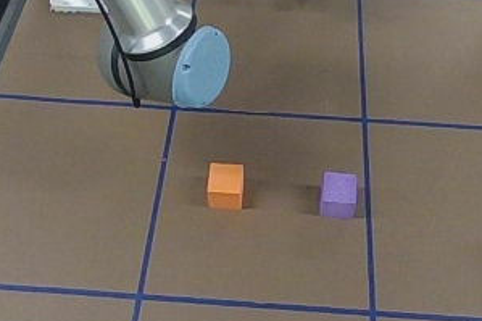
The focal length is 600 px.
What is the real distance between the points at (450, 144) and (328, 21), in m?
0.411
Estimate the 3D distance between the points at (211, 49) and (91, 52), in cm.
59.4
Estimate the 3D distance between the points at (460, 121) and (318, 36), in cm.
36.7
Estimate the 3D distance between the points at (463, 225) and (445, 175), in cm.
10.8
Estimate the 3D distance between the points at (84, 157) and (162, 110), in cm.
18.4
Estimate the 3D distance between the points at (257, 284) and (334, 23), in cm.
65.7
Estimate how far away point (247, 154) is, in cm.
118.3
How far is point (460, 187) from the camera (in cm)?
114.5
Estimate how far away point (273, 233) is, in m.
1.087
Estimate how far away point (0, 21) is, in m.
2.535
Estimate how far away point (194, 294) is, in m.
1.019
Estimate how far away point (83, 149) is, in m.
1.187
